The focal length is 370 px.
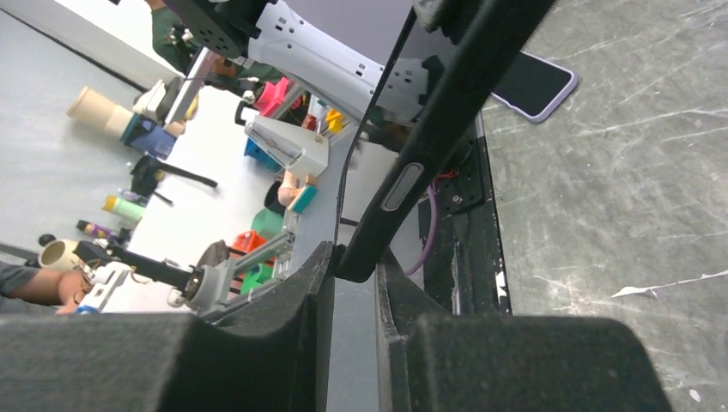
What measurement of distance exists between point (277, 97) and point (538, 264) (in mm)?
1224

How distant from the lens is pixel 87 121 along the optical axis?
2.476 meters

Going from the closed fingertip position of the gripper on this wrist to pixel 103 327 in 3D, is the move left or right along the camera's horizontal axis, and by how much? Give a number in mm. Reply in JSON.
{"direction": "left", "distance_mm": 19}

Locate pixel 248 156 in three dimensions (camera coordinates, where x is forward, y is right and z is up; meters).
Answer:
(3.007, -0.988, 0.385)

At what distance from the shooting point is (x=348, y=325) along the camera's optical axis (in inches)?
23.41

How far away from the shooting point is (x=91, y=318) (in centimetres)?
3.4

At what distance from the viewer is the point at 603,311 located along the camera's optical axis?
0.342m

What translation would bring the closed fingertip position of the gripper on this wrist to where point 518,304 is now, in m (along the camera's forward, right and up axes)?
(0.258, 0.167, -0.091)

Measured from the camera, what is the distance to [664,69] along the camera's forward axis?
0.398 meters

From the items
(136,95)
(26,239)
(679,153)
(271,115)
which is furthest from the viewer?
(136,95)

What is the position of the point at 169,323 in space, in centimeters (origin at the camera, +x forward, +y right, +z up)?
(3.4, -1.9, -1.1)

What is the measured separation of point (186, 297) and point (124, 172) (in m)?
2.094

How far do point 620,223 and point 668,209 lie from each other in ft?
0.132

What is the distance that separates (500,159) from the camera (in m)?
0.518

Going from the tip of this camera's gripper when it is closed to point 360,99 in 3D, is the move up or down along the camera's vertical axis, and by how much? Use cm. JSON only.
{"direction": "up", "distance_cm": 14.8}

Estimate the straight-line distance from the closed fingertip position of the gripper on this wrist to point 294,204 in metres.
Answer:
0.767

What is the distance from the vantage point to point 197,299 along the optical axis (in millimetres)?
959

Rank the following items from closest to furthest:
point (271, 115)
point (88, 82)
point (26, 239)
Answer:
1. point (271, 115)
2. point (26, 239)
3. point (88, 82)

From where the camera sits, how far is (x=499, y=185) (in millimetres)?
497

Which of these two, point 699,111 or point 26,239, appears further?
point 26,239

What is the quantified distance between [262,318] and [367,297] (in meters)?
0.533

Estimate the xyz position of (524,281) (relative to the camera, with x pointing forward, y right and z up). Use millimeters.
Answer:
(413, 171, -86)

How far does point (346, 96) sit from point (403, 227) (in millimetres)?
235

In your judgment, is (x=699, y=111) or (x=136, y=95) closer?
(x=699, y=111)

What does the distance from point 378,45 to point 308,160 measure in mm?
310

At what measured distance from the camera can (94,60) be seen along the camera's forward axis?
278.3cm

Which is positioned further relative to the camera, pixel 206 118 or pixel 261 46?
pixel 206 118
